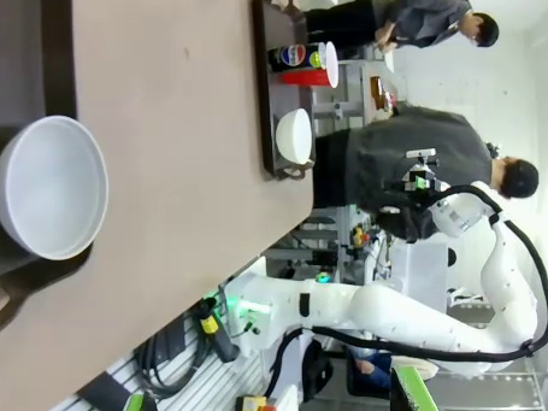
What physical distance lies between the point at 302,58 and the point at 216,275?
426mm

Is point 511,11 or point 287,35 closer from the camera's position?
point 287,35

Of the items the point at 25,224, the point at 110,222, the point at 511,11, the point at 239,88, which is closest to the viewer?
the point at 25,224

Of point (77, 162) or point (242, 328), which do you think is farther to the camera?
point (242, 328)

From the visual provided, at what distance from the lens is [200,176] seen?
619 millimetres

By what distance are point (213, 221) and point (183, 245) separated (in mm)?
80

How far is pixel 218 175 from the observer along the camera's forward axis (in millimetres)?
664

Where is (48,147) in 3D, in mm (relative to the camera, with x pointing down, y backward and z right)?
(-53, -349, -198)

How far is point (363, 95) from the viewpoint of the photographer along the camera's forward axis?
219.6 cm

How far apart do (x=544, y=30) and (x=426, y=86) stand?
1.451 m

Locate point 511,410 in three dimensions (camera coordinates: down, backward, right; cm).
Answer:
(182.3, -326.5, 218.7)

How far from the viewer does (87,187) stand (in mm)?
383

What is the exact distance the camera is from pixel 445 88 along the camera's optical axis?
155.73 inches

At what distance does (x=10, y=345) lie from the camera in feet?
1.117

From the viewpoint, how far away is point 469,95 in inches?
154.55

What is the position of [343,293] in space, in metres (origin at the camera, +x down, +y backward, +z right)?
(0.196, -0.960, 0.158)

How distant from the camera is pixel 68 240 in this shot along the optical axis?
36.1cm

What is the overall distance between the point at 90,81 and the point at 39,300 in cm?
23.0

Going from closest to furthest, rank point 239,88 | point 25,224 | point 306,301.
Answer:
point 25,224
point 239,88
point 306,301

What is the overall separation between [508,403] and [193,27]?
4114mm

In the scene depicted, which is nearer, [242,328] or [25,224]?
[25,224]

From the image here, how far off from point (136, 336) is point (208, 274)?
17.2 cm

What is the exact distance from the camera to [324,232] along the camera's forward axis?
2122mm
